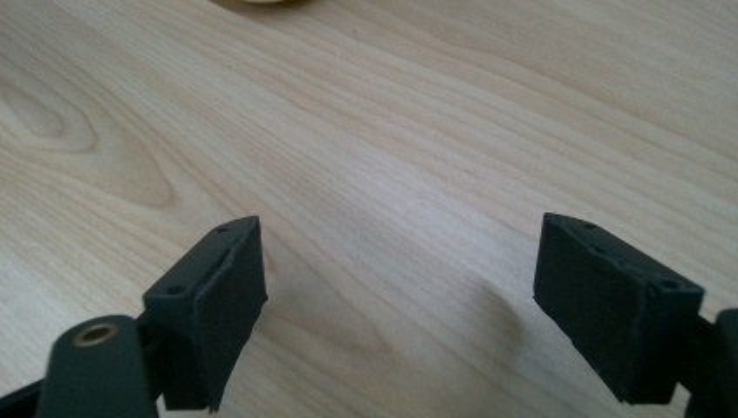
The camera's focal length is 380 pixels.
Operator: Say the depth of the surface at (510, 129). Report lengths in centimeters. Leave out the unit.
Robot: 14.3
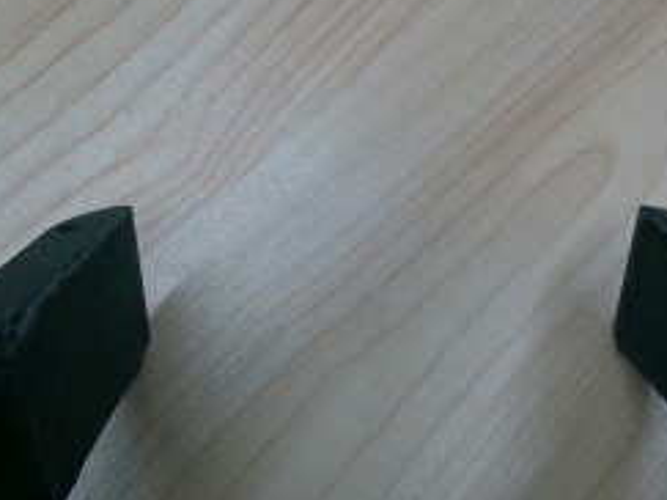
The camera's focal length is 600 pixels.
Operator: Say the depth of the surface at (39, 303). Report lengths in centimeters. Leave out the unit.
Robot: 6.4
